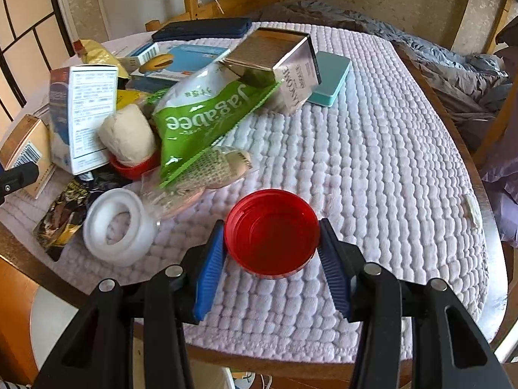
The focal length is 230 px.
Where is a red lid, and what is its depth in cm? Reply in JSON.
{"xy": [270, 231], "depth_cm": 11.6}
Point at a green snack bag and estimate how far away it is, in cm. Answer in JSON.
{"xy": [205, 104], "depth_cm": 16.3}
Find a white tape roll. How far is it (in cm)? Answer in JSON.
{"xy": [124, 253], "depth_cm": 10.7}
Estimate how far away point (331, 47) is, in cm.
28.3
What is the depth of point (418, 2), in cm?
134.3
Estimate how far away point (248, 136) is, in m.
0.178
